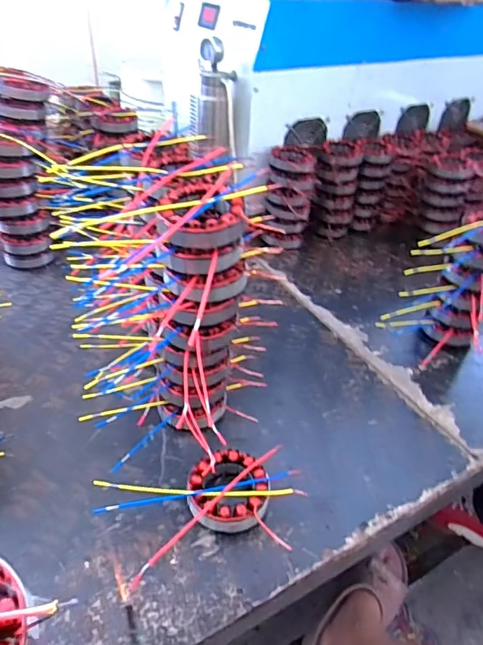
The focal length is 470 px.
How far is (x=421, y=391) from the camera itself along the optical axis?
2.188 feet

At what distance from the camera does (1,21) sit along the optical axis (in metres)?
1.561

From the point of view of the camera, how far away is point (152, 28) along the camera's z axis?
4.684 ft

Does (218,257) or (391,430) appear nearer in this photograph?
(218,257)

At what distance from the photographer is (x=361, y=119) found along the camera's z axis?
101.9 centimetres

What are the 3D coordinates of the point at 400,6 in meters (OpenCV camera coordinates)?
(0.303, -0.604, 0.904)

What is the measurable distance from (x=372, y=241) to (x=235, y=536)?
755mm

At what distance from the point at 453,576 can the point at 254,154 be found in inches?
37.82

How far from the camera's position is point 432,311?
762 millimetres

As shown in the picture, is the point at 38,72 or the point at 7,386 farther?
the point at 38,72

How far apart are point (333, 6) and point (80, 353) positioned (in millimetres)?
747

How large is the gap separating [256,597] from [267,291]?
51.2 cm

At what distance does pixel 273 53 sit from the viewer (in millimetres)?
812

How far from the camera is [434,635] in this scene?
0.910 metres

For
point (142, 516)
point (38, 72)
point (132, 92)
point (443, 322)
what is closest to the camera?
point (142, 516)

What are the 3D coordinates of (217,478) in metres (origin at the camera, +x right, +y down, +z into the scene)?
(-0.028, 0.180, 0.545)

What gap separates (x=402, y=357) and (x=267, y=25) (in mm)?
585

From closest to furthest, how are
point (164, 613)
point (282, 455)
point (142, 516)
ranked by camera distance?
point (164, 613), point (142, 516), point (282, 455)

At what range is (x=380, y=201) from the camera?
3.444 ft

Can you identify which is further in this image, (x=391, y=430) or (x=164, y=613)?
(x=391, y=430)

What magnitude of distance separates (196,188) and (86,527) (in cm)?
36.5

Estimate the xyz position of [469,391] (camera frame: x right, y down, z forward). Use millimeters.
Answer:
(328, 100, 679)

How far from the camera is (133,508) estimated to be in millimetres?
508
